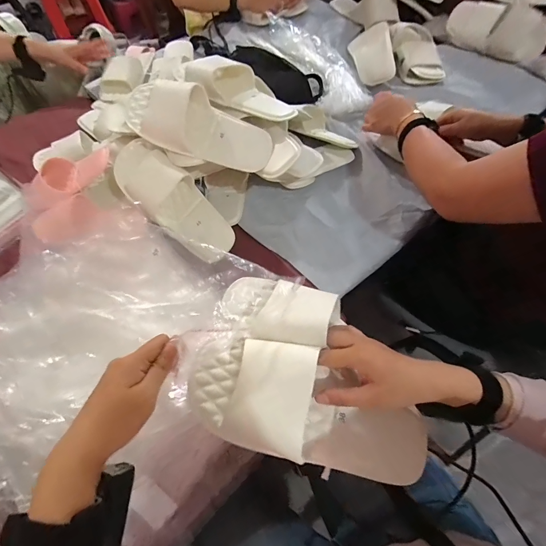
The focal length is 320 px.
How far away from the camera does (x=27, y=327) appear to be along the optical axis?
47.5cm

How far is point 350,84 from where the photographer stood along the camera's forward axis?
804 mm

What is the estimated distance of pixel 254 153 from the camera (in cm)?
57.4

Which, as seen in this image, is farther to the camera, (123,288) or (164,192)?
(164,192)

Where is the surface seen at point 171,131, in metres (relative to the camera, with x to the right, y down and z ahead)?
(-0.174, -0.244, 0.548)

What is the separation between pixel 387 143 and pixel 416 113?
0.101 meters

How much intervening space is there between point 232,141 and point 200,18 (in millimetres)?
941

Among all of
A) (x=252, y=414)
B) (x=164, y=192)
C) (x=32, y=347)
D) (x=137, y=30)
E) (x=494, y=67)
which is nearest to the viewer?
(x=252, y=414)

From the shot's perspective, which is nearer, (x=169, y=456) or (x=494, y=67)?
(x=169, y=456)

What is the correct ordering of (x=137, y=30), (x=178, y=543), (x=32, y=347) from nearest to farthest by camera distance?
(x=178, y=543) → (x=32, y=347) → (x=137, y=30)

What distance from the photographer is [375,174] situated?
27.32 inches

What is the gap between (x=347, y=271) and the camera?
1.938 feet

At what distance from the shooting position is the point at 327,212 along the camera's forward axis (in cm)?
64.7

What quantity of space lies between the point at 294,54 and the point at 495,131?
22.54 inches

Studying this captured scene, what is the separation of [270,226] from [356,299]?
27.4 centimetres

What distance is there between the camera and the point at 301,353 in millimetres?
350

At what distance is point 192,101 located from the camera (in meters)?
0.533

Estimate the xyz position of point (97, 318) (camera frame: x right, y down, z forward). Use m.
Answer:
(-0.265, 0.069, 0.473)

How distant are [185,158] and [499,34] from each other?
84.9 centimetres

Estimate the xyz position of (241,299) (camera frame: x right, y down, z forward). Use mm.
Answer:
(-40, 33, 397)

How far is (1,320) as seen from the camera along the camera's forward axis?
47.8cm

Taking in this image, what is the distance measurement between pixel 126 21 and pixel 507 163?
7.973 ft

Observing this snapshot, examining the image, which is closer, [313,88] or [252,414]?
[252,414]
